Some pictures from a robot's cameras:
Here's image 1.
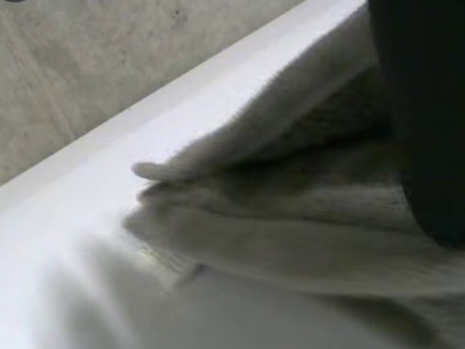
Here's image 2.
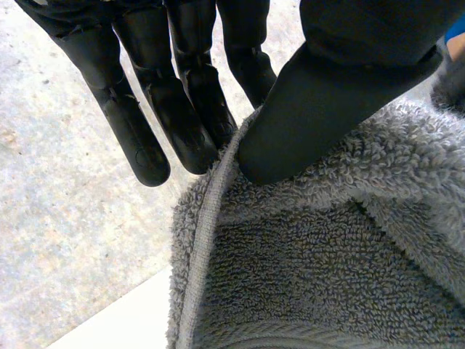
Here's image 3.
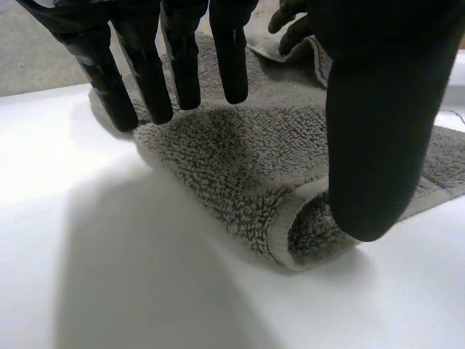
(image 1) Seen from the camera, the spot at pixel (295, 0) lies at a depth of 77 cm.
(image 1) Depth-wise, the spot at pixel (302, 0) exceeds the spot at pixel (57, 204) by 31 cm.
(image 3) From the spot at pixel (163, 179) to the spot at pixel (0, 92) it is 45 cm.
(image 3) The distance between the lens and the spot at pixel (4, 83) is 56 cm.
